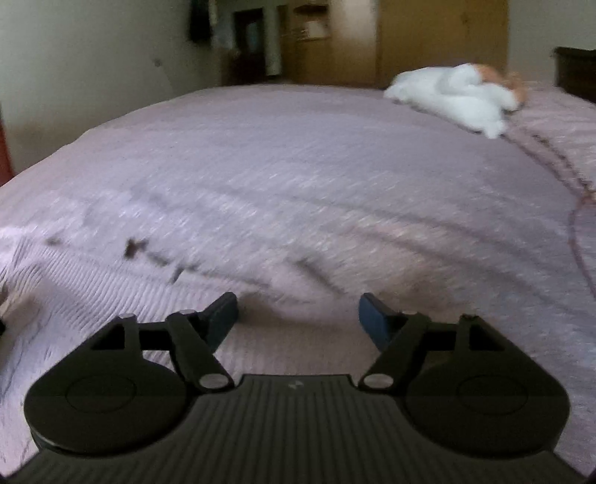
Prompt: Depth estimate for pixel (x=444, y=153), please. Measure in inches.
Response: 16.3in.

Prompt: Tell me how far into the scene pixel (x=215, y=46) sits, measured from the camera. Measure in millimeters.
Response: The depth is 2193mm.

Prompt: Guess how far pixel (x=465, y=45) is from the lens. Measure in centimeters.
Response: Roughly 163.8cm.

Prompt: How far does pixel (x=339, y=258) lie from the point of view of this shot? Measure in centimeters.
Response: Close to 21.0cm.

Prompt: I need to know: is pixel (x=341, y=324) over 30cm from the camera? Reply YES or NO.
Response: NO.

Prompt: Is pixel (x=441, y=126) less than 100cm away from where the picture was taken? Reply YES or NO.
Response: YES.

